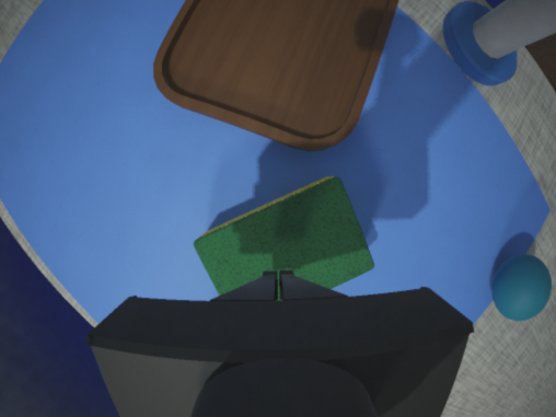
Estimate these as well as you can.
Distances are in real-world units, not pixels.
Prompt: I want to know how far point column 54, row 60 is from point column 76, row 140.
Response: 10.3 cm

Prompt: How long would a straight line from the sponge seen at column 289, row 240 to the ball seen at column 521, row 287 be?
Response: 21.2 cm

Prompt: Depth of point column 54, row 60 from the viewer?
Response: 19.8 cm

